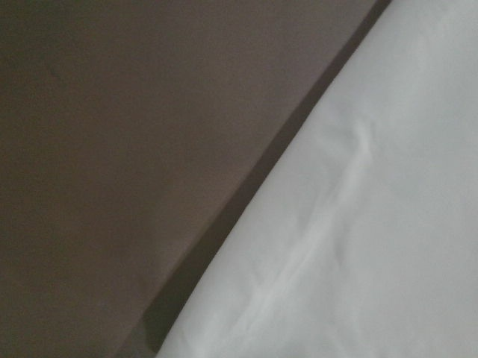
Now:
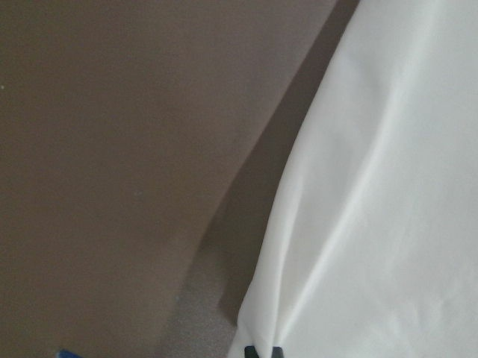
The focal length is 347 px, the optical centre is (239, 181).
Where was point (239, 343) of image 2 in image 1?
out of view
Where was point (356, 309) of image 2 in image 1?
out of view
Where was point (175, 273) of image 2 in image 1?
out of view
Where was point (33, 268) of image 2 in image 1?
out of view
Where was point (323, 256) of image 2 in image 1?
out of view
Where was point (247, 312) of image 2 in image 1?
out of view
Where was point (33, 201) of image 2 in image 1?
out of view
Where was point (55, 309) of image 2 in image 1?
out of view
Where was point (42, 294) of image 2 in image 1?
out of view
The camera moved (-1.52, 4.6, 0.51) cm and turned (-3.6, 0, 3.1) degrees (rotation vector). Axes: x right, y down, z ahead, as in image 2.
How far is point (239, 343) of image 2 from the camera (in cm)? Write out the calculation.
Same point in image 1: out of view, so can't triangulate
Depth by eye ≈ 15.6 cm
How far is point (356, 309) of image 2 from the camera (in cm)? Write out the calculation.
Same point in image 1: out of view, so can't triangulate
Depth by eye ≈ 18.8 cm
